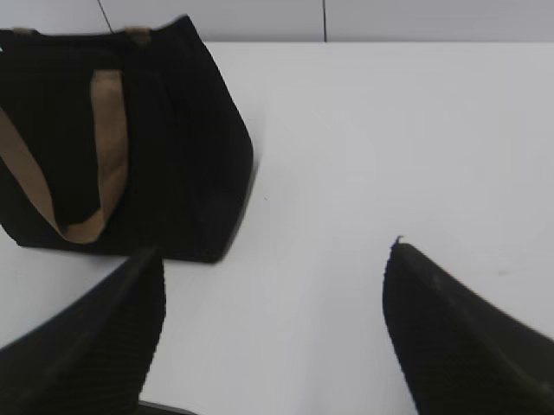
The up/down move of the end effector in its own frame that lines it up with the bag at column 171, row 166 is 46 millimeters down.
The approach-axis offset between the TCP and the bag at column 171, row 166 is 214 millimeters.
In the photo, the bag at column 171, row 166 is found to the left of the gripper.
